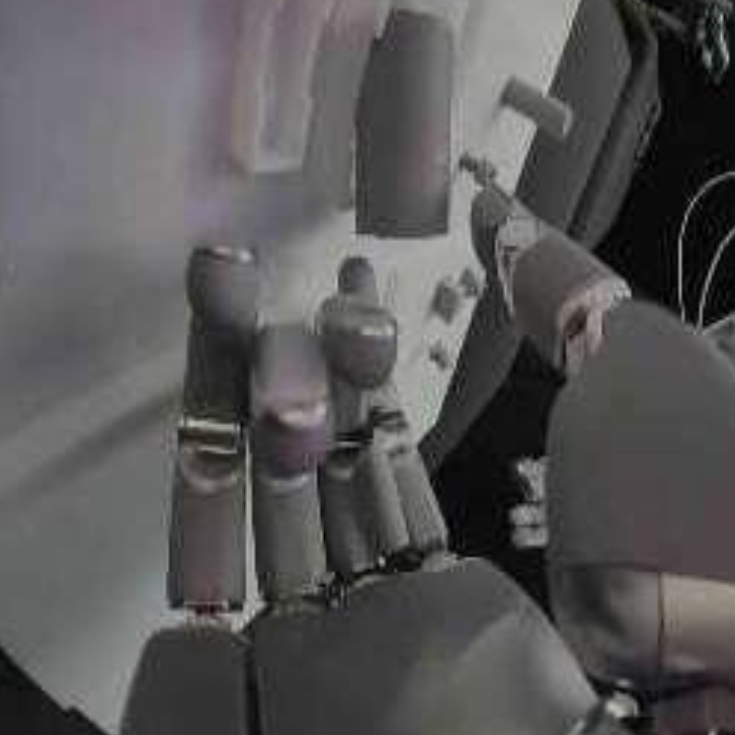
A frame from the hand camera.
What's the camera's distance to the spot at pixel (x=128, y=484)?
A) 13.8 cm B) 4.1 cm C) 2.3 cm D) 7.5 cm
A
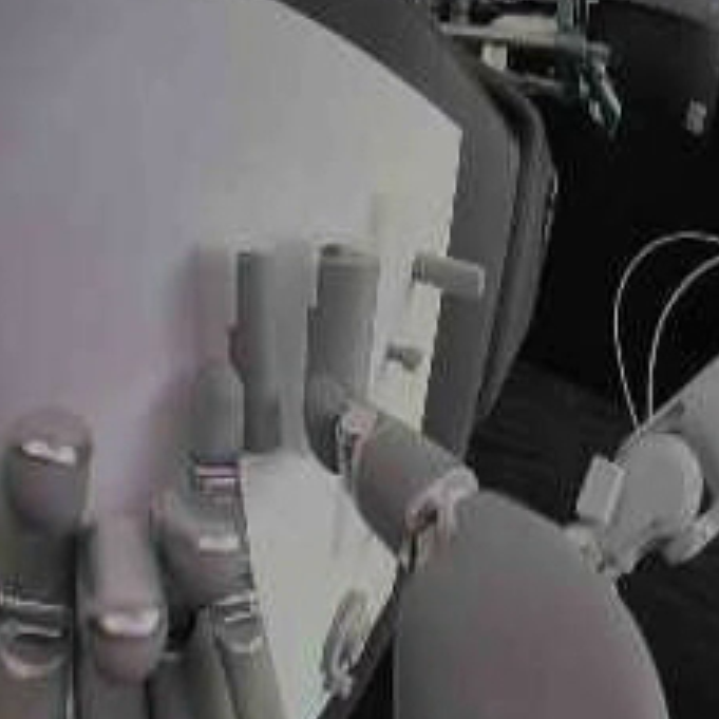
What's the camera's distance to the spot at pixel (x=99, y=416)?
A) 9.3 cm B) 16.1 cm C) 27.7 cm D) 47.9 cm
A
